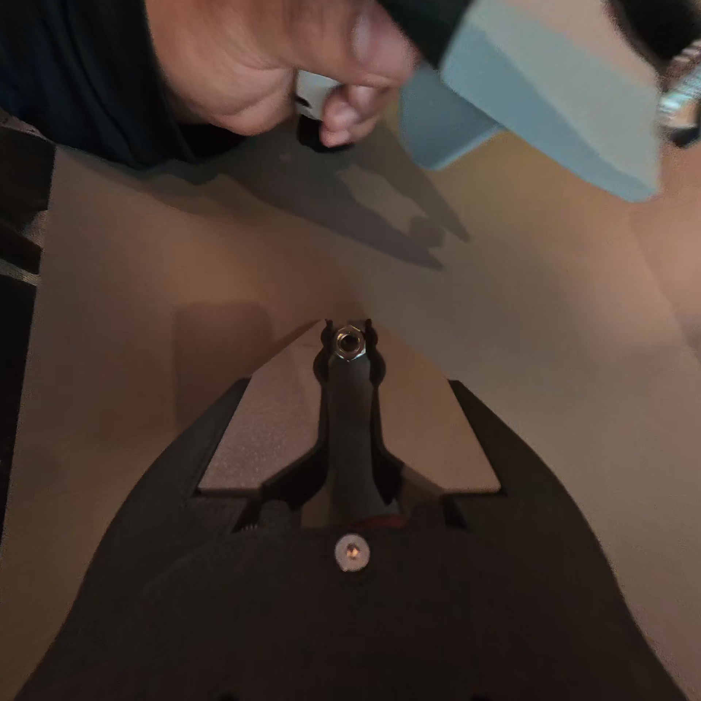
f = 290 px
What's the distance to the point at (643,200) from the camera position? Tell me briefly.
Relative to the camera, the point at (643,200) sits at a depth of 17 cm.
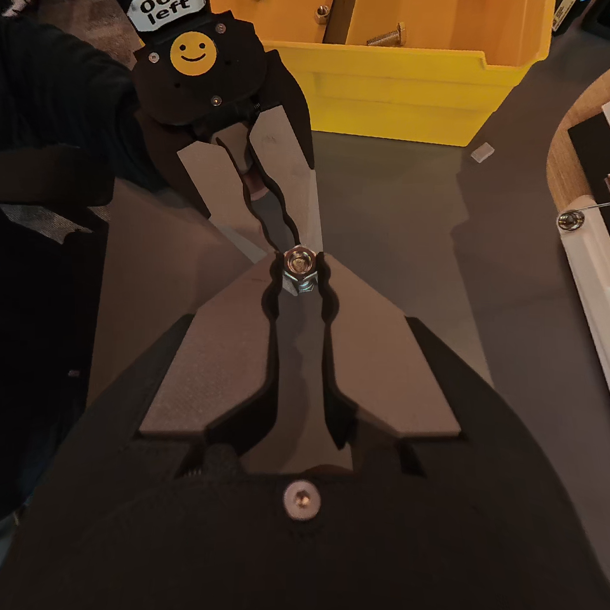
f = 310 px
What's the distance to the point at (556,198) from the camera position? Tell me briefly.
Relative to the camera, the point at (556,198) sits at a depth of 20 cm.
